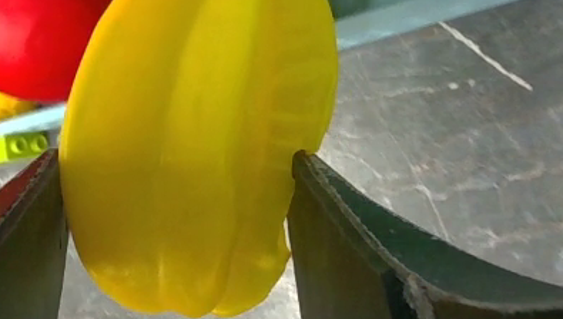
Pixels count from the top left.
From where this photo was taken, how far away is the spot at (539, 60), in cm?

25.2 centimetres

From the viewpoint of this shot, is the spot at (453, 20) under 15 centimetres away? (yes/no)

No

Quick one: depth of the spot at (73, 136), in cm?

12.2 centimetres

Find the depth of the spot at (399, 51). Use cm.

27.2 centimetres

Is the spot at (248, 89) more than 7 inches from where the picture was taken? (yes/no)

No

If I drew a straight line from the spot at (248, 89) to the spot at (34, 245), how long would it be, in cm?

5.2 centimetres

